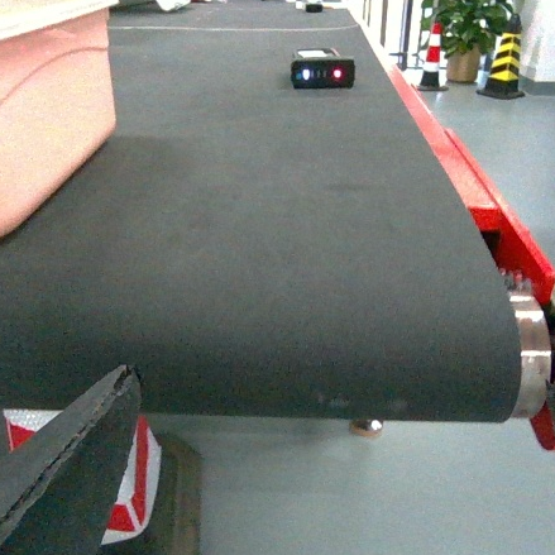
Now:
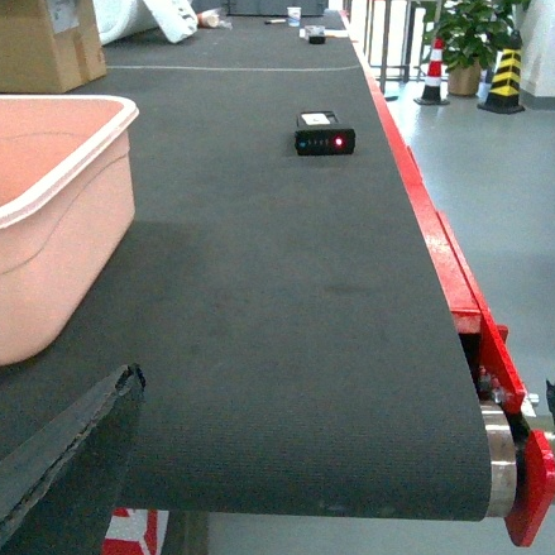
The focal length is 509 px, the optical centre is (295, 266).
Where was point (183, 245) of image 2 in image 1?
[167, 155]
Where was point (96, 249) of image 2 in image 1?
[66, 141]
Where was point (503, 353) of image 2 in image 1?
[529, 243]
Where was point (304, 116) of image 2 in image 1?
[300, 52]
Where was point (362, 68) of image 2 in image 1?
[360, 28]
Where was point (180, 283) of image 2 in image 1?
[161, 185]
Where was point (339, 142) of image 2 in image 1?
[338, 74]
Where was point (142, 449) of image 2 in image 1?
[108, 330]
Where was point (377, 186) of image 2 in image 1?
[379, 111]
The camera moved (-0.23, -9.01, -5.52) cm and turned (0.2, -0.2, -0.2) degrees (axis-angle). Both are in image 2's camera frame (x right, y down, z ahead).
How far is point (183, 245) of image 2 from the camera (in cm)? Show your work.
Match in image 1: (167, 155)
Lens distortion: small
With the camera's turn undone = (167, 155) rotated by (-0.2, 0.2, 0.2) degrees = (169, 157)
Parallax in y = 157 - 245 = -88 px
Pixels from centre = 157 - 266 = -109 px
Depth = (focal length * move down - pixels from centre * move ahead) / parallax = (509 * (-9.01) - (-109) * (-5.52)) / (-88) = (-4586.09 - 601.68) / (-88) = -5187.77 / (-88) = 59.0 cm
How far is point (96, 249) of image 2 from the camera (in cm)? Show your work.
Match in image 1: (66, 141)
Lens distortion: small
With the camera's turn undone = (66, 141) rotated by (-0.2, 0.2, 0.2) degrees = (69, 142)
Parallax in y = 142 - 249 = -107 px
Pixels from centre = 142 - 266 = -124 px
Depth = (focal length * move down - pixels from centre * move ahead) / parallax = (509 * (-9.01) - (-124) * (-5.52)) / (-107) = (-4586.09 - 684.48) / (-107) = -5270.57 / (-107) = 49.3 cm
